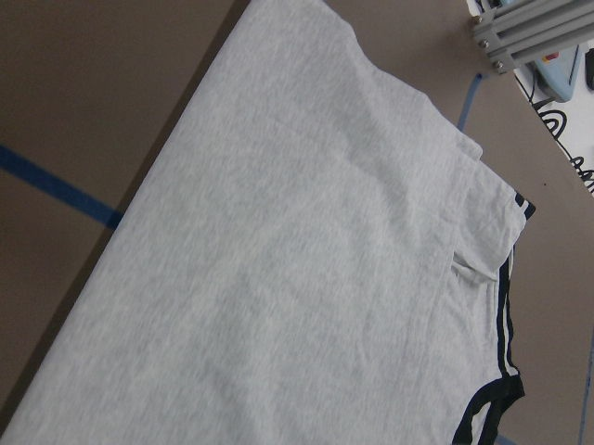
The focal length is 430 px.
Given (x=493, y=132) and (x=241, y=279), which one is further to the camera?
(x=493, y=132)

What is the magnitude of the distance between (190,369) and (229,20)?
22.6 centimetres

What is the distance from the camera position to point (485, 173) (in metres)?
0.46

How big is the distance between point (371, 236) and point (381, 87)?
0.432 ft

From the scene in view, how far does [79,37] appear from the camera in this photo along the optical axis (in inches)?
9.09

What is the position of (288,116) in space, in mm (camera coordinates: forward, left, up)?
(308, 7, 78)

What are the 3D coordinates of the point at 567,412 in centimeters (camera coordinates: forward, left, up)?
(54.5, -34.3, -23.8)

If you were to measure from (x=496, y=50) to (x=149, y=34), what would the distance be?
379 millimetres

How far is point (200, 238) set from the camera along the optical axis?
25.6cm

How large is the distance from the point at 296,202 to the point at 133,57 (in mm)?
137

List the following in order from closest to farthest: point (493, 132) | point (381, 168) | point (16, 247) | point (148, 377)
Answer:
point (16, 247), point (148, 377), point (381, 168), point (493, 132)

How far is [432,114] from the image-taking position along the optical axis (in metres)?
0.42

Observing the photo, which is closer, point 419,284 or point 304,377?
point 304,377

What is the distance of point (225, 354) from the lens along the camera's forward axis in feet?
0.87

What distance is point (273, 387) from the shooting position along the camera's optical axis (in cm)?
28.4

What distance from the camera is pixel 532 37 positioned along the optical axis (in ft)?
1.44

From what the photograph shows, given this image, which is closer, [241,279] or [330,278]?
[241,279]

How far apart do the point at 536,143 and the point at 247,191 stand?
1.489 feet

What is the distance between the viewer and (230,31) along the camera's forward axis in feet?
0.95

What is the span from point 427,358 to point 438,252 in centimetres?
9.7

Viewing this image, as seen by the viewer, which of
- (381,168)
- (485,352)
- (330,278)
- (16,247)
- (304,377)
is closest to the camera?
(16,247)

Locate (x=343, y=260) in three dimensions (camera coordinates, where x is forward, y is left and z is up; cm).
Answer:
(33.3, -3.6, -2.8)

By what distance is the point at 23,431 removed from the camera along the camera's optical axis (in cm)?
19.8
